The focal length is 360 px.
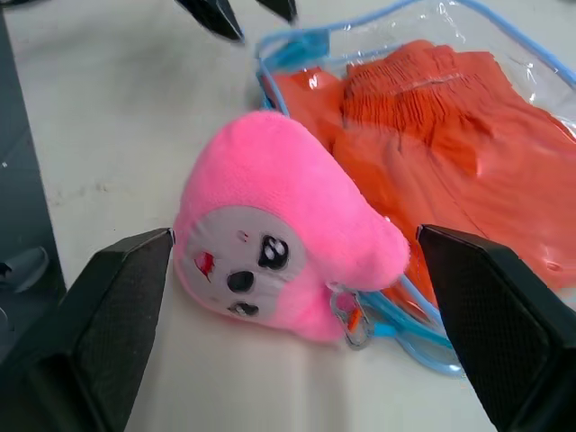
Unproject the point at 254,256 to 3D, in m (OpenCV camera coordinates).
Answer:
(-0.011, 0.016, 0.137)

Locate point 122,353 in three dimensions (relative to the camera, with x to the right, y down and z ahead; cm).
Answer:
(-3.1, 2.7, 6.9)

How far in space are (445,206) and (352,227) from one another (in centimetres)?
10.5

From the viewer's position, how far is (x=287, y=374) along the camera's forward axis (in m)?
0.17

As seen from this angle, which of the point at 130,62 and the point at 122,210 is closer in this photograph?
the point at 122,210

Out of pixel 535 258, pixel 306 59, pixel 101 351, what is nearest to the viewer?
pixel 101 351

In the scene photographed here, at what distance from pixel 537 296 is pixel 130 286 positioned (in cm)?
7.8

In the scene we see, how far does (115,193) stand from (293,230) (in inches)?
6.33

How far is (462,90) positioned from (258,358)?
23.3 cm

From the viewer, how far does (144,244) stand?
0.273 feet

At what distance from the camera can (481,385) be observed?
0.07 m

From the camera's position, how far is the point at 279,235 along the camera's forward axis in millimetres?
130

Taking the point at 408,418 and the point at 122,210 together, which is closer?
the point at 408,418

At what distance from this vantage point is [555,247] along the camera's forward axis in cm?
19.4

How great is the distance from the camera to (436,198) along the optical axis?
0.21m

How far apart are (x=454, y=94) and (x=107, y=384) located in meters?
0.28

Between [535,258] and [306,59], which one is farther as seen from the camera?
[306,59]

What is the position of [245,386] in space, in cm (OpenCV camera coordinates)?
(-1.8, 8.2, 16.8)

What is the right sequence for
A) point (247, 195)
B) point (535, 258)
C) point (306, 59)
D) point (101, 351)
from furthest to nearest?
point (306, 59) → point (535, 258) → point (247, 195) → point (101, 351)

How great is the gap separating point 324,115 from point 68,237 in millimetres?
182

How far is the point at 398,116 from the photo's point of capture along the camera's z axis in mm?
243

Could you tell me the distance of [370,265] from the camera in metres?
0.13

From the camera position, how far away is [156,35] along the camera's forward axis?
350 millimetres
